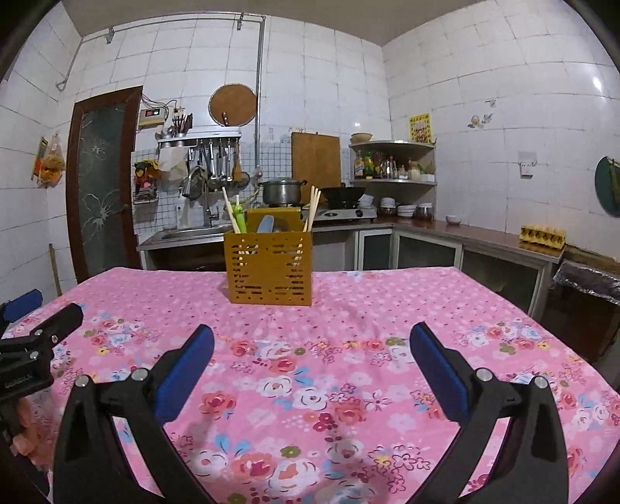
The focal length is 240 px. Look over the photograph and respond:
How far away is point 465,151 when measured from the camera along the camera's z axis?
1.424 meters

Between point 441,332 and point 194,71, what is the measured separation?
2074 millimetres

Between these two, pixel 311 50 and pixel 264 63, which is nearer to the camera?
pixel 264 63

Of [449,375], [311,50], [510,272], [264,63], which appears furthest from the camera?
[311,50]

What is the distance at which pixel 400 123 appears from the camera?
6.444 ft

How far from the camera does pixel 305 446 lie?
147mm

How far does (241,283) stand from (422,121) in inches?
83.88

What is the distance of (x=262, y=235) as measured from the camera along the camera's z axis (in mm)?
391

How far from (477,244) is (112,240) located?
2298mm

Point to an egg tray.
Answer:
(543, 235)

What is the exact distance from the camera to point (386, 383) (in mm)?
217

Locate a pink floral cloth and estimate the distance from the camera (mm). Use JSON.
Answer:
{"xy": [329, 349], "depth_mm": 285}

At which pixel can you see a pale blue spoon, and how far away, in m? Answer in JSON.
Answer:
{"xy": [266, 224], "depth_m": 0.443}

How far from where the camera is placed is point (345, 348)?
287mm

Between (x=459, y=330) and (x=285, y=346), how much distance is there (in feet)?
0.846

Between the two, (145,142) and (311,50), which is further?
(311,50)

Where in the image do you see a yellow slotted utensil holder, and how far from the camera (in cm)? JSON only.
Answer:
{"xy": [270, 266], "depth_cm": 40.3}

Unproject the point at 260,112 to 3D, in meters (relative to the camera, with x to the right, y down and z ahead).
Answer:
(-0.385, -1.079, 1.560)

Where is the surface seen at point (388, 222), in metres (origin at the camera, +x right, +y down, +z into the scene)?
(0.524, -0.213, 1.537)

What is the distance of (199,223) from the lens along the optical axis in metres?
1.555

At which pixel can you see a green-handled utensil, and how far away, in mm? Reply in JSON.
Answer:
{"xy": [239, 217], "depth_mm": 450}

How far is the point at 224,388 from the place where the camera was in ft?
0.696
